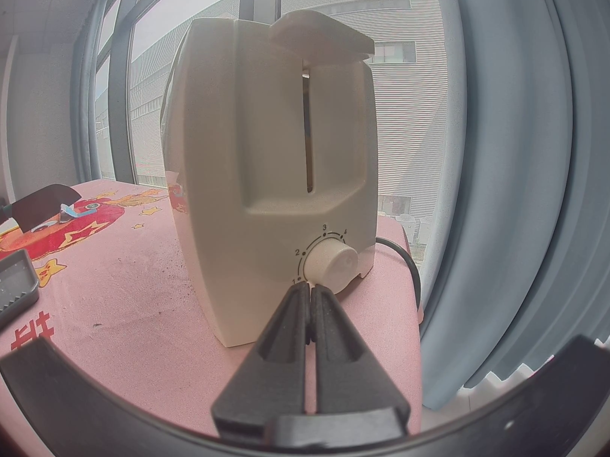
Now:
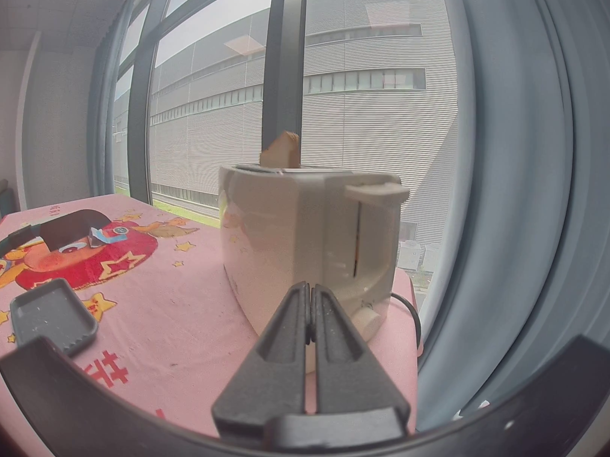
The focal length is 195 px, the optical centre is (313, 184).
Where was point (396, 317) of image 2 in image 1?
[387, 270]
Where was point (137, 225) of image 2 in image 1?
[109, 200]
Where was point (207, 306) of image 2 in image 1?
[154, 263]
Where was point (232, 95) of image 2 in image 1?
hidden
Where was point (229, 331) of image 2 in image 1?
[168, 287]
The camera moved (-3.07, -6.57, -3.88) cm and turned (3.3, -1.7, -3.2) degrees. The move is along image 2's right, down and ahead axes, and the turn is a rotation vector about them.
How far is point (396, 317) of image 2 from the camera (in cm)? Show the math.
Match in image 1: (387, 270)
Lens distortion: too large to triangulate
Depth ~ 18.4 cm
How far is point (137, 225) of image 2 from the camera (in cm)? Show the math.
Match in image 1: (109, 200)
Lens distortion: too large to triangulate
Depth ~ 38.6 cm
